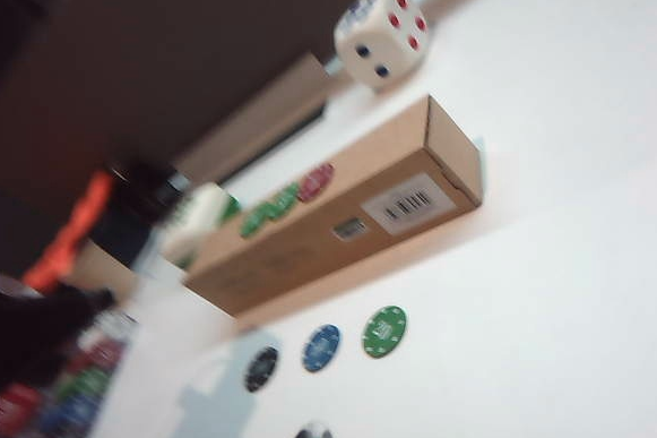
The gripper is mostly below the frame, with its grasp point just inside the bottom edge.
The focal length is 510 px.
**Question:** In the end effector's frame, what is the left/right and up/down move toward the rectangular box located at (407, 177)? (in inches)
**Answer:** right 1.4 inches and down 2.9 inches

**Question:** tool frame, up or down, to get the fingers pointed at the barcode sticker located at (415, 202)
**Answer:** down

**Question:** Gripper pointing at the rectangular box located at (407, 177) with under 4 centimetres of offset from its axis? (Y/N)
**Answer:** N

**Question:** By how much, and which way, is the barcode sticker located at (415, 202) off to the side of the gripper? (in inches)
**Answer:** right 1.6 inches

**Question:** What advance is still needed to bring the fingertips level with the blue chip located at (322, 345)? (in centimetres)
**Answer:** about 23.0 centimetres

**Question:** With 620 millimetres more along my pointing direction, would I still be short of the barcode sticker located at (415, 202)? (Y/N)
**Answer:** N

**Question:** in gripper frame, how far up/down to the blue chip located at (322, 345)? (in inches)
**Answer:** down 7.9 inches

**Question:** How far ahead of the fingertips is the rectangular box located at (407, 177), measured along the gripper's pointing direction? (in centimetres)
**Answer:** about 26.4 centimetres

